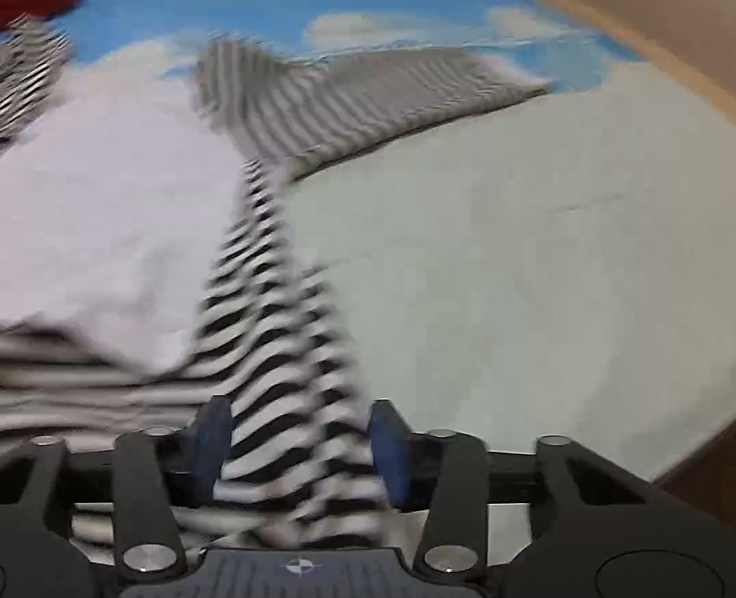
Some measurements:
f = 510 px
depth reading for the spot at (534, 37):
68.4 cm.
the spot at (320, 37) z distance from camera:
61.0 cm.
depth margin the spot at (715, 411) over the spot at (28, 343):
5.9 cm.
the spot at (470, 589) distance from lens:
5.4 cm.
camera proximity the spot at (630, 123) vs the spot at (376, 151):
The spot at (376, 151).
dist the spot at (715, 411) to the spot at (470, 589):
30.7 cm.
